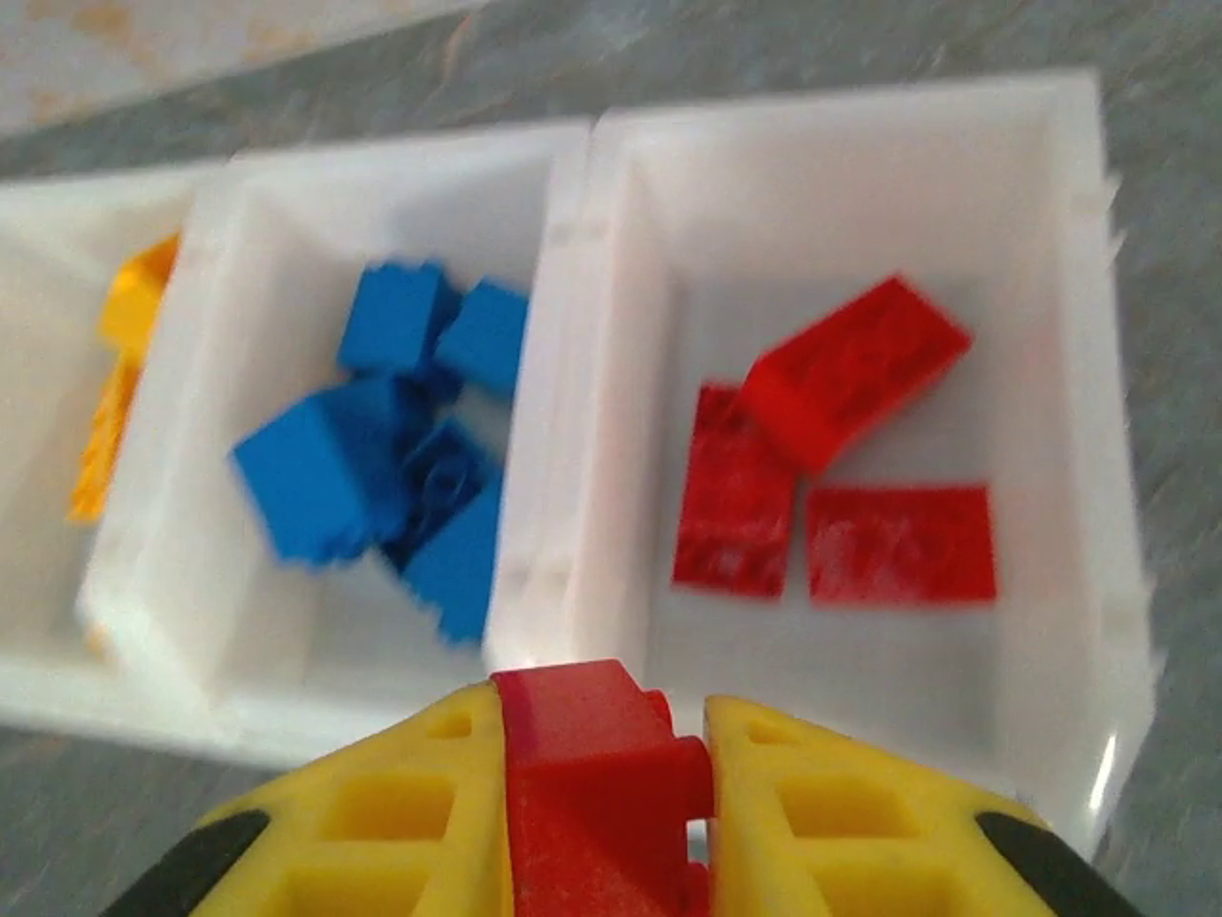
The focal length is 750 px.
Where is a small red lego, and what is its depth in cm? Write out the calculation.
Pixel: (736, 516)
Edge pixels: (686, 483), (792, 498)
Size in pixels = sqrt((792 - 686)^2 + (498 - 483)^2) = 107 px
Real size: about 3.1 cm
Depth = focal length * real size / size in pixels = 750 * 3.1 / 107 = 21.7 cm
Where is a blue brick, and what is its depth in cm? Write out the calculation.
Pixel: (482, 344)
Edge pixels: (469, 379), (514, 290)
Size in pixels = sqrt((514 - 469)^2 + (379 - 290)^2) = 100 px
Real size: about 3.3 cm
Depth = focal length * real size / size in pixels = 750 * 3.3 / 100 = 24.8 cm
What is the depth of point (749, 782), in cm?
6.9
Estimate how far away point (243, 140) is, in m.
0.354
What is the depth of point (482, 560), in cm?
22.1
